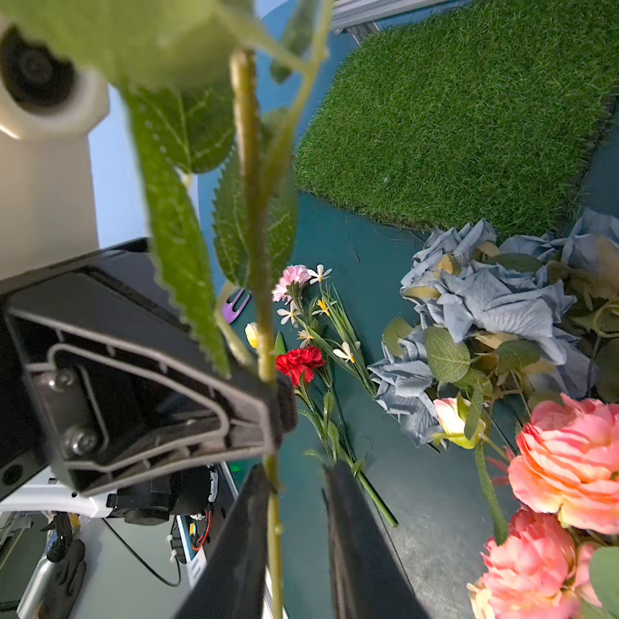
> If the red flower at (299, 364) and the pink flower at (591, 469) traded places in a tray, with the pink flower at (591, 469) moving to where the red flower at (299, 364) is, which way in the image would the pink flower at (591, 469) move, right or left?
left
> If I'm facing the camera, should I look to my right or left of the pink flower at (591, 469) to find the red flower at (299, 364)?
right
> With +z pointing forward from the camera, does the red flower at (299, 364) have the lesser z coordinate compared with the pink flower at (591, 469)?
no
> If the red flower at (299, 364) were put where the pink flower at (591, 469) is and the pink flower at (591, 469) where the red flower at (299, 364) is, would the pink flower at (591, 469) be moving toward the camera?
no
